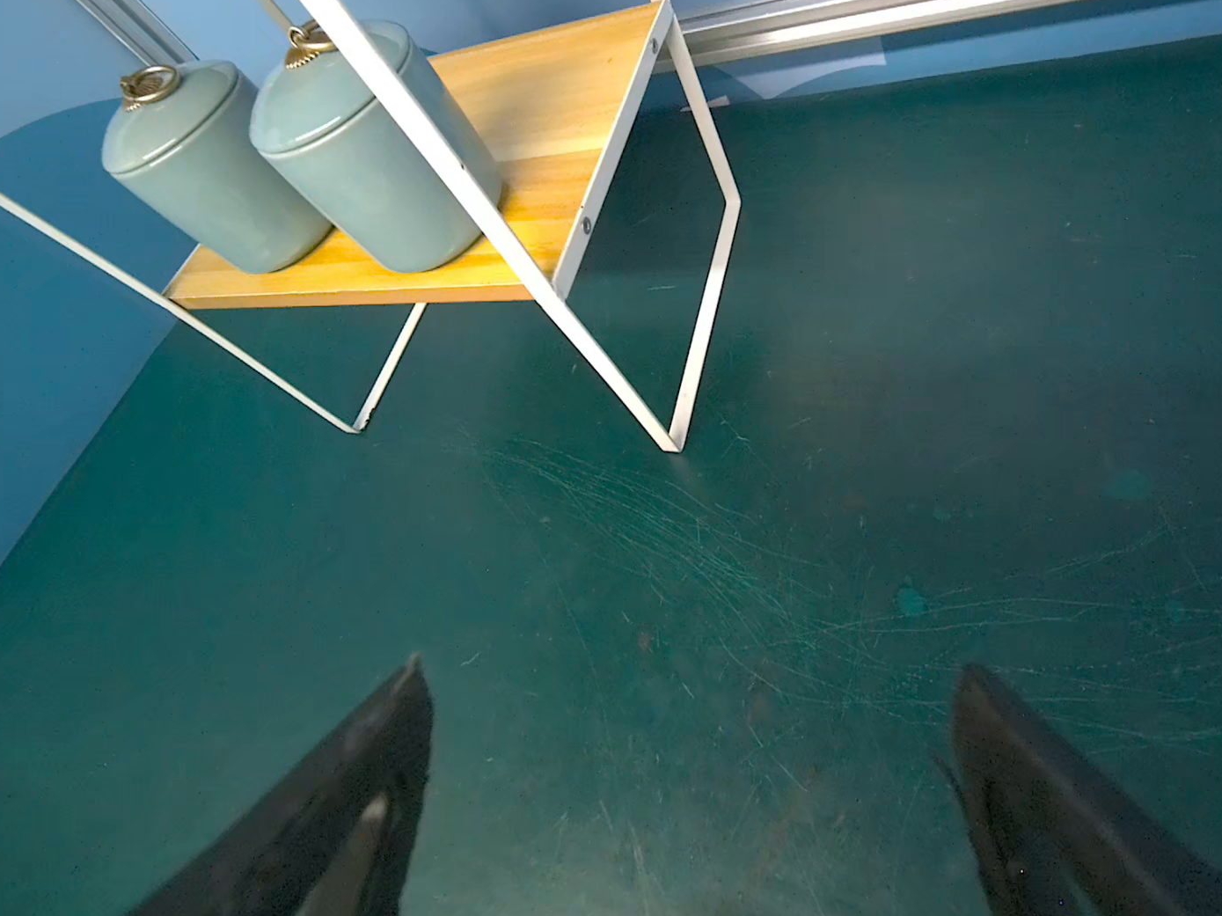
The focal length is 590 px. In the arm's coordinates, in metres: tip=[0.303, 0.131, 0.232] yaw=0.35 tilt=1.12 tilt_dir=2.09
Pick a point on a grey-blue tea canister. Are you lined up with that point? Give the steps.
Grey-blue tea canister: pixel (178, 137)
Where the gripper would land if it went straight down: (836, 799)
Offset right in the image ~ -0.244 m
Offset up in the image ~ 0.231 m
Image right, in the arm's axes = (cos(yaw), sin(yaw)) = (cos(0.35), sin(0.35)) = (0.939, 0.343)
Image up, in the arm's axes = (-sin(yaw), cos(yaw)) = (-0.343, 0.939)
Move = offset right * image right + offset up * image up = -0.244 * (0.939, 0.343) + 0.231 * (-0.343, 0.939) = (-0.308, 0.133) m
Target = tip + move = (0.303, 0.131) + (-0.308, 0.133) = (-0.005, 0.264) m
Length of the move = sqrt((-0.308)**2 + 0.133**2) = 0.335 m
Lined up (within 0.02 m)? 0.335 >= 0.02, so no
